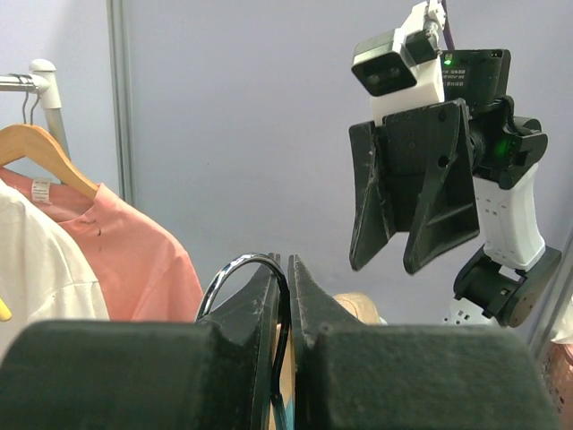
Going by depth from the camera, is the surface at x=21, y=72 the nearer one relative to the surface at x=476, y=81? (Y/N) -> N
Which has more distance from the camera: the surface at x=298, y=180 or the surface at x=175, y=256? -> the surface at x=298, y=180
The surface at x=183, y=270 vs the surface at x=410, y=85: is the first one farther from the camera? (Y/N) -> Y
please estimate depth for the surface at x=232, y=137
Say it as you would aloud. -> eighty-two centimetres
Based on this photo, what's the distance between the surface at x=175, y=256 and the surface at x=476, y=81? Say it as you would aloud. -> forty-two centimetres
